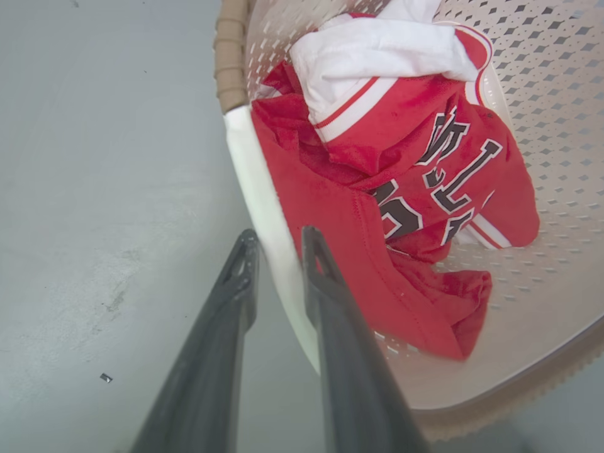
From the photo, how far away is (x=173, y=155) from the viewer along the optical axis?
0.279m

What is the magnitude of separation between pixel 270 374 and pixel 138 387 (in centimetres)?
11.9

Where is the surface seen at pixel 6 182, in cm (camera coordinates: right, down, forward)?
(-25.4, -3.8, 24.6)

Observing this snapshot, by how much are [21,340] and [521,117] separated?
484 mm

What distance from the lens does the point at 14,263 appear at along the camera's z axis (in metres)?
0.248

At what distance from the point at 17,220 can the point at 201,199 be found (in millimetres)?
156

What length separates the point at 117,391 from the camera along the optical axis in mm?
266

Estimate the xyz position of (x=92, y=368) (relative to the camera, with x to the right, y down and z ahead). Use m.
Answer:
(-0.184, 0.125, 0.262)

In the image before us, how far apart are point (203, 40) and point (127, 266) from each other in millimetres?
223

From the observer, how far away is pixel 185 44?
0.925 ft

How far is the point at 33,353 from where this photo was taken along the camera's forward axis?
25.1cm

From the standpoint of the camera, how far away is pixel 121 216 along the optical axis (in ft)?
0.879

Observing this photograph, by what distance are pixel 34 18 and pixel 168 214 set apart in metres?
0.214

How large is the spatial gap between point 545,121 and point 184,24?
344mm

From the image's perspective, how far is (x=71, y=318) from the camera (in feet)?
0.846

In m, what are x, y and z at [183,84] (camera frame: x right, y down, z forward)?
(-0.112, -0.134, 0.282)

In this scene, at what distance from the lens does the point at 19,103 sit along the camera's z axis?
0.248 metres

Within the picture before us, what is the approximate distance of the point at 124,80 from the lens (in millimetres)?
269
